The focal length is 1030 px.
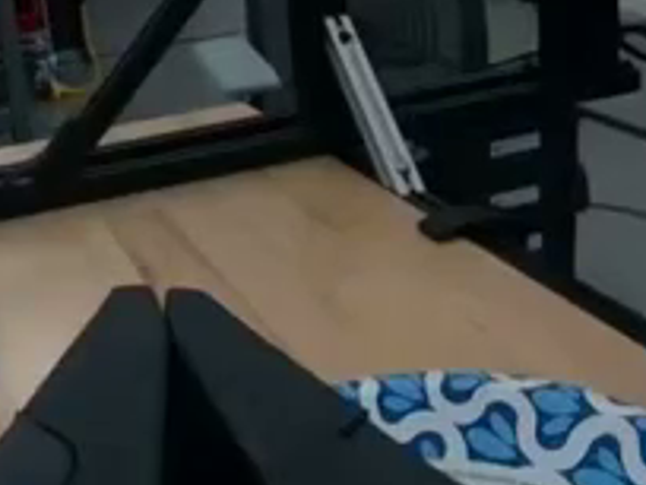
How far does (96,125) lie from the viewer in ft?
2.479

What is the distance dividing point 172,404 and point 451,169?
2.637 ft

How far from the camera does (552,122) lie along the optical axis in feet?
2.935

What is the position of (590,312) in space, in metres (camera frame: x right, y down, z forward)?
(0.134, 0.035, 0.579)

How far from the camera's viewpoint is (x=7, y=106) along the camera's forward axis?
3149mm

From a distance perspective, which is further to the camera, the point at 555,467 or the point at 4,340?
the point at 4,340

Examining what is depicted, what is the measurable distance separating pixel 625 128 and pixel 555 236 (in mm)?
2419

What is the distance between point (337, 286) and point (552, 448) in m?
0.220

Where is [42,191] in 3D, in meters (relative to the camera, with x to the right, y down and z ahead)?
(-0.210, -0.037, 0.752)

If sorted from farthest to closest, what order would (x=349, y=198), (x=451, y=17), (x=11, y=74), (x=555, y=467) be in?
(x=11, y=74) → (x=451, y=17) → (x=349, y=198) → (x=555, y=467)

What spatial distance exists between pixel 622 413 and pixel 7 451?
367 millimetres

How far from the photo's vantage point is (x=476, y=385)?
0.431 m

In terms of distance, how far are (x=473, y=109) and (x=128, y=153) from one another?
0.923 feet

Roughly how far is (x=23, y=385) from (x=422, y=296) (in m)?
0.226

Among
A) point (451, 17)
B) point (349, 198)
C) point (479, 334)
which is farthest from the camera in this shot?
point (451, 17)

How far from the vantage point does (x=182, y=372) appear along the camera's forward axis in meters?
0.088

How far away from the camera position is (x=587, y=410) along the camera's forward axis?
0.416 m

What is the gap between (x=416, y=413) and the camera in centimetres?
43.0

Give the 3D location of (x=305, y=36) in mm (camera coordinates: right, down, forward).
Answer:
(-15, -158, 793)

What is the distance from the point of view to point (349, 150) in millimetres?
819

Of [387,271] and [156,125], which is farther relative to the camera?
[156,125]

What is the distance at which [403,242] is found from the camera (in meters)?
0.673
